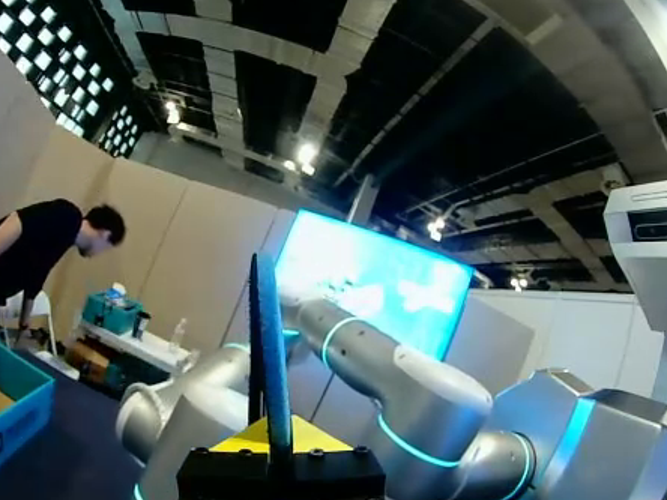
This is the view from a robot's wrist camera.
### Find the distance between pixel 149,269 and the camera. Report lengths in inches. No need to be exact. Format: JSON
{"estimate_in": 85}

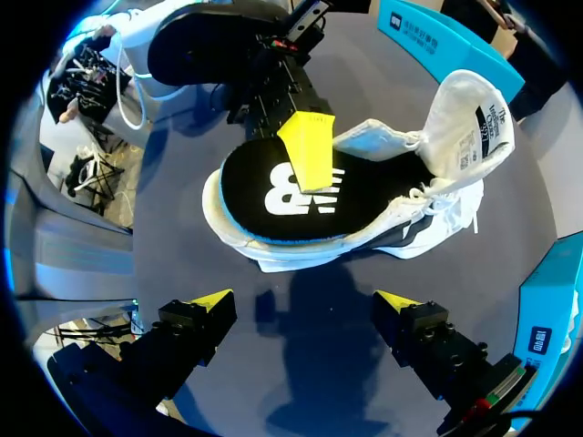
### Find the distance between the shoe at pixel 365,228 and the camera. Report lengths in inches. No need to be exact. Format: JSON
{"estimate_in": 4}

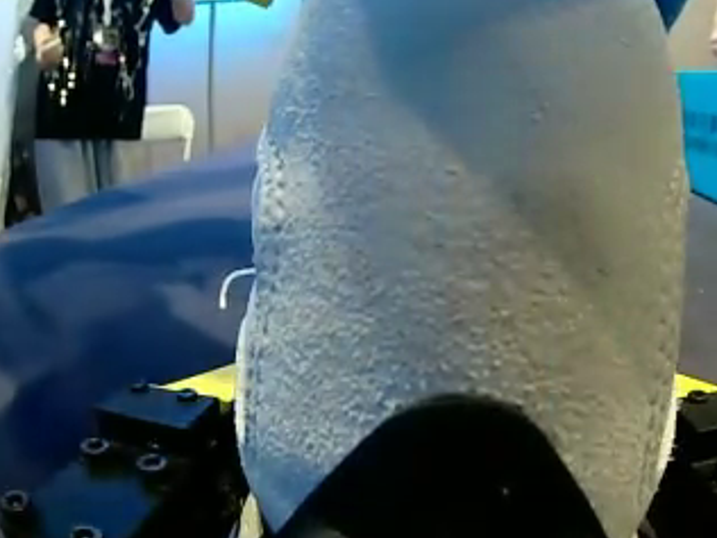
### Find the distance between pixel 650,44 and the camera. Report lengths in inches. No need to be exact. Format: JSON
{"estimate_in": 2}

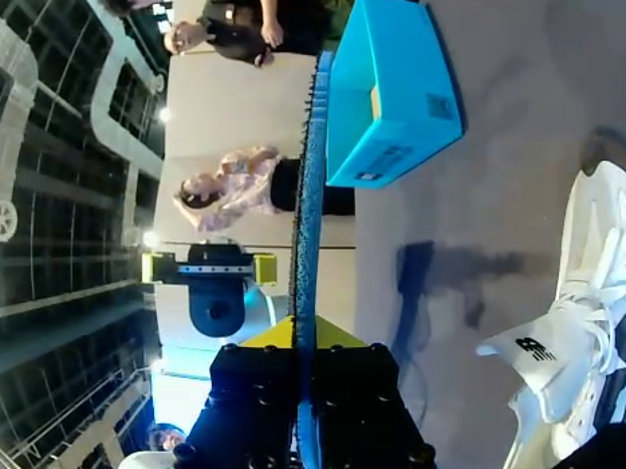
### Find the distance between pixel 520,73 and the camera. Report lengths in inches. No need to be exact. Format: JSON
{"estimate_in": 9}

